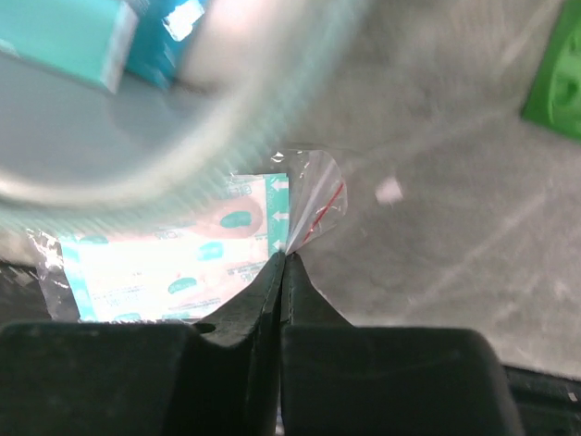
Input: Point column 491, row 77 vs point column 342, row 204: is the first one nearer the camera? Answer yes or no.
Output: Yes
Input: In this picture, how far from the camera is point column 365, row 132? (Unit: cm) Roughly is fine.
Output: 12 cm
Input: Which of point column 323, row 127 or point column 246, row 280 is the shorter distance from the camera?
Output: Point column 323, row 127
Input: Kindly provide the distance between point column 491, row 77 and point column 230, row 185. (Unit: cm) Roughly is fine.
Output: 10 cm
